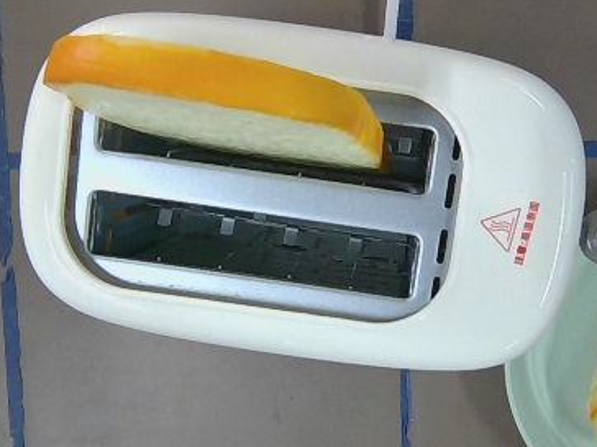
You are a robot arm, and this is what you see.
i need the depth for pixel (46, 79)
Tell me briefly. The image puts pixel (46, 79) at a depth of 235 mm.
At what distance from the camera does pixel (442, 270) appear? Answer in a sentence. In this image, the depth of pixel (442, 270) is roughly 293 mm.
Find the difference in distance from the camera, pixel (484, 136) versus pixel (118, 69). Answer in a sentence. Along the depth axis, pixel (484, 136) lies beyond pixel (118, 69) by 64 mm.
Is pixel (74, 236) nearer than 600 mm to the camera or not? Yes.
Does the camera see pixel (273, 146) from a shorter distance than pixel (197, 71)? No.
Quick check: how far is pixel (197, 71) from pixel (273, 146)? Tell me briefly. From pixel (197, 71) to pixel (273, 146) it is 65 mm.
